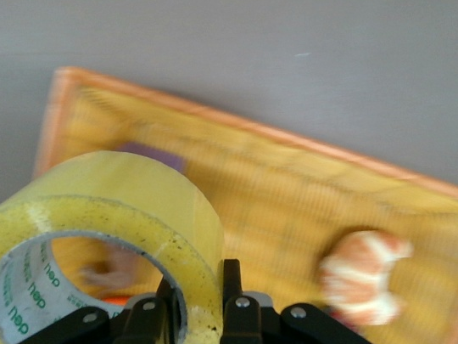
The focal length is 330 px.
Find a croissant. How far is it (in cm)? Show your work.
Pixel: (354, 273)
Edges: (354, 324), (371, 231)
Size in pixels = √((371 − 354)² + (324 − 231)²) = 95 px
Real size ≈ 9.2 cm
Distance = focal length × real size ÷ size in pixels = 330 × 9.2 ÷ 95 = 32.0 cm
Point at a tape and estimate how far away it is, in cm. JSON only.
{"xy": [123, 198], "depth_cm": 11.6}
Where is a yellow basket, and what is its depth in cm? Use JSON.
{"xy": [287, 193], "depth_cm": 33.4}
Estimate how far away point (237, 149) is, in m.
0.318
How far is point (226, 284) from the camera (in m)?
0.134
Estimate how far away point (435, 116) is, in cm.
32.0
